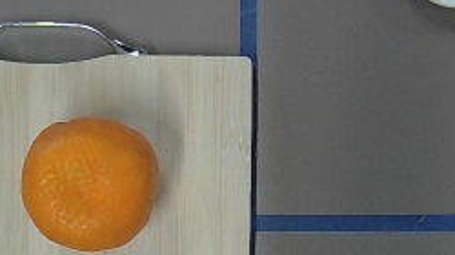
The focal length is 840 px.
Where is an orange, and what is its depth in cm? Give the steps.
Position in the image: (90, 168)
Endpoints: (22, 183), (157, 183)
Size in the image = 157 - 22 = 135 px
Actual size ~ 6.7 cm
Distance from the camera = focal length * actual size / size in the image = 840 * 6.7 / 135 = 41.7 cm
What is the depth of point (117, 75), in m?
0.477
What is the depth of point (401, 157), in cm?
48.8
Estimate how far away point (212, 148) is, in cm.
47.8
